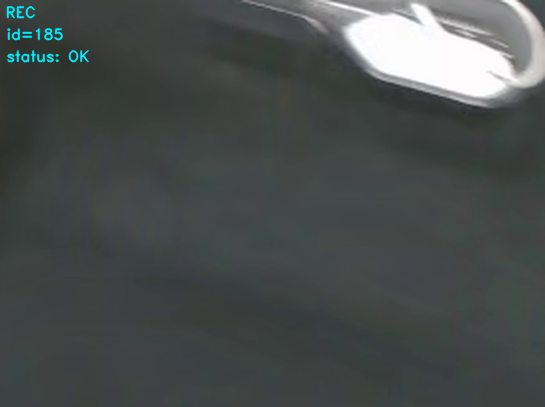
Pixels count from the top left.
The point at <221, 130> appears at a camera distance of 35 cm.
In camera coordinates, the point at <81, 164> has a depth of 34 cm.
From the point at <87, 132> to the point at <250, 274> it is 6 cm.
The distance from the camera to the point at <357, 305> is 33 cm.
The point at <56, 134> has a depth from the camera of 34 cm.
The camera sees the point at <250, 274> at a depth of 33 cm.
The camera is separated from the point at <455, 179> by 36 cm.
